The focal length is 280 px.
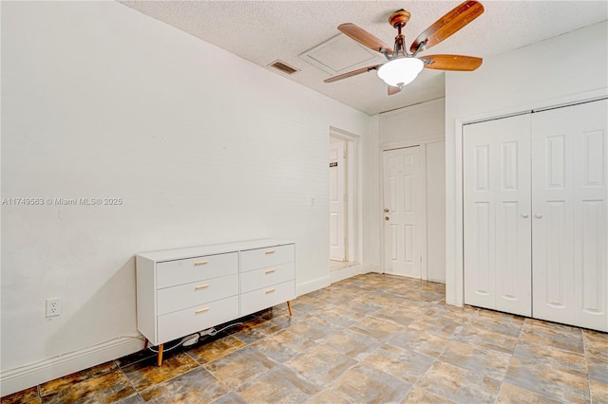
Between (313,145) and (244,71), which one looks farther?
(313,145)

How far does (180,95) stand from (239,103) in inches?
24.2

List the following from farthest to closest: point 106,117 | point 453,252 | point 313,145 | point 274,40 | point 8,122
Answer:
point 313,145 → point 453,252 → point 274,40 → point 106,117 → point 8,122

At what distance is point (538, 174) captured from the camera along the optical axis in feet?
8.64

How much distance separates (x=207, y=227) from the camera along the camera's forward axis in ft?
8.49

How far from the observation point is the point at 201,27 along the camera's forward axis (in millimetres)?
2381

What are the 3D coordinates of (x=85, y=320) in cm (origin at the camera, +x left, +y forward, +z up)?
(148, 193, -80)

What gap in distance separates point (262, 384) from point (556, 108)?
10.8ft

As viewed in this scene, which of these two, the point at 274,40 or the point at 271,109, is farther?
the point at 271,109

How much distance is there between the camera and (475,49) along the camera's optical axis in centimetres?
274

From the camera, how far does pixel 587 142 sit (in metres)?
2.42

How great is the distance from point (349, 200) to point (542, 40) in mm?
2849

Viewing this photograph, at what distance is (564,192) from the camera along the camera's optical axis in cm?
251

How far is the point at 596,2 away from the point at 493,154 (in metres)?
1.29

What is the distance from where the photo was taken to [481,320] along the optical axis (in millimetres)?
2688

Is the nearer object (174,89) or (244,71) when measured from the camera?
(174,89)

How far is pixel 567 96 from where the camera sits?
249 cm

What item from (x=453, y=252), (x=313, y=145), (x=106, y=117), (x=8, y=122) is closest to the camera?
(x=8, y=122)

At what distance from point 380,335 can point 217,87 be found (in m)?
2.66

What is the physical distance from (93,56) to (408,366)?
3.04m

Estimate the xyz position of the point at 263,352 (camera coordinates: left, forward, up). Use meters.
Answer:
(0.30, 2.12, -1.13)

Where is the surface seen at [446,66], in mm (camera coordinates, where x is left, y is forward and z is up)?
(-1098, 2178, 1039)

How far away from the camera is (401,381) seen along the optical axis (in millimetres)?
1741
